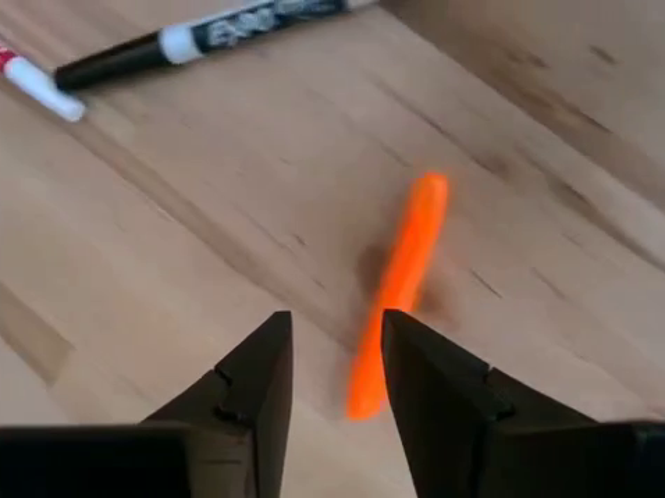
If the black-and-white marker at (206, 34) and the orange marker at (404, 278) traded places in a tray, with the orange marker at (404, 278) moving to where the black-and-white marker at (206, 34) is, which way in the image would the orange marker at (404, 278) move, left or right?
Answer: left
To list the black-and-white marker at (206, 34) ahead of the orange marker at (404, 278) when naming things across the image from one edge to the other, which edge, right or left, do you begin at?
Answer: left
